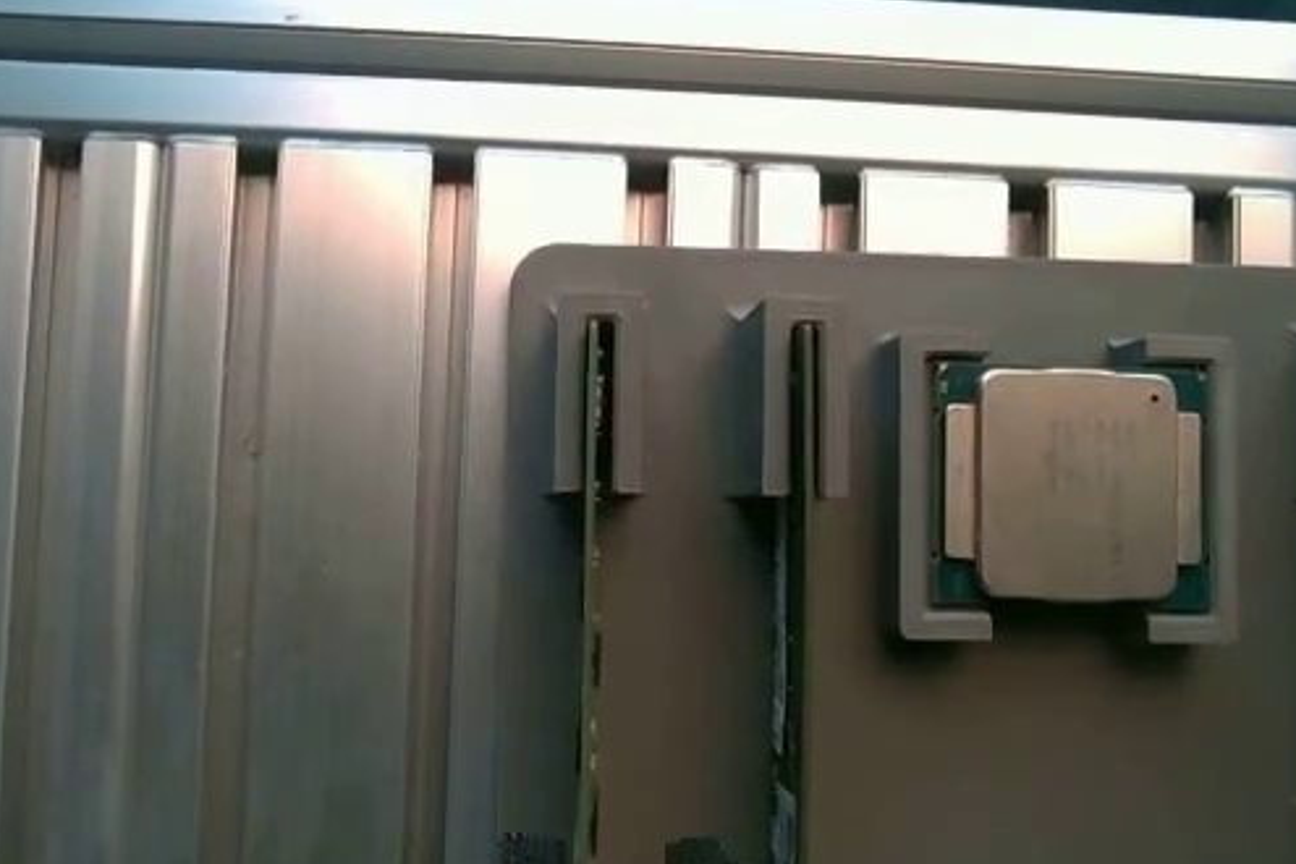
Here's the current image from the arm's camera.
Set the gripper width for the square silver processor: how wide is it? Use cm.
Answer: Approximately 3.8 cm.
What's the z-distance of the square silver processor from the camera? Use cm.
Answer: Approximately 18.9 cm.
